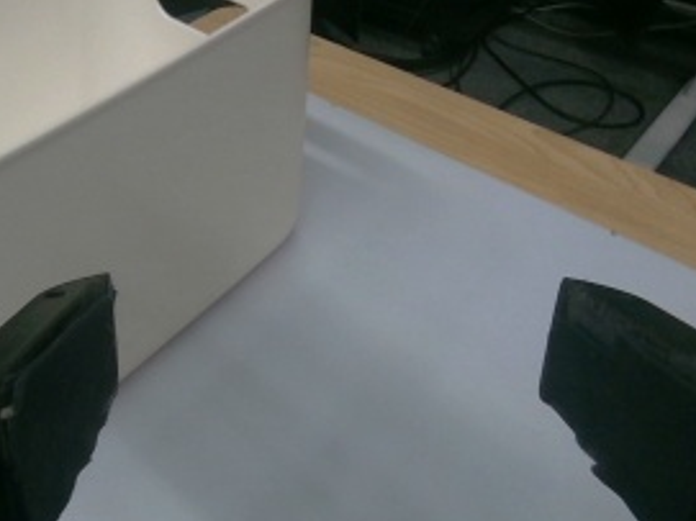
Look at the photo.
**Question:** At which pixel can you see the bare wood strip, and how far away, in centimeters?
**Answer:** (556, 180), 39.9 cm

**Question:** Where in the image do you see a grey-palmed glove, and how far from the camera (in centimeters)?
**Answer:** I'd need a view that shows the grey-palmed glove, and this one doesn't.

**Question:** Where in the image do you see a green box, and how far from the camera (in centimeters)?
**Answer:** I can't spot any green box.

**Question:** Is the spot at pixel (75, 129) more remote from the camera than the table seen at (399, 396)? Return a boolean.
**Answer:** False

